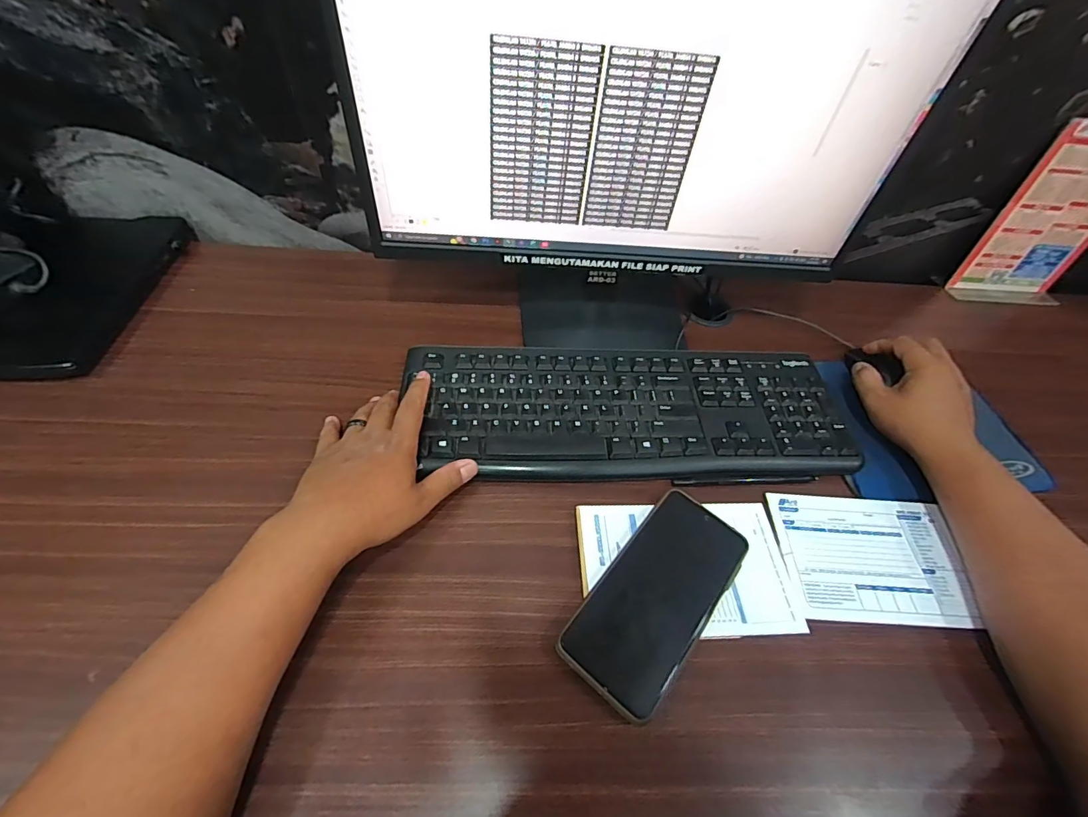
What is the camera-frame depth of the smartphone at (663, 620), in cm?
34.8
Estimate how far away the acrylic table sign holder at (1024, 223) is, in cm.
58.9
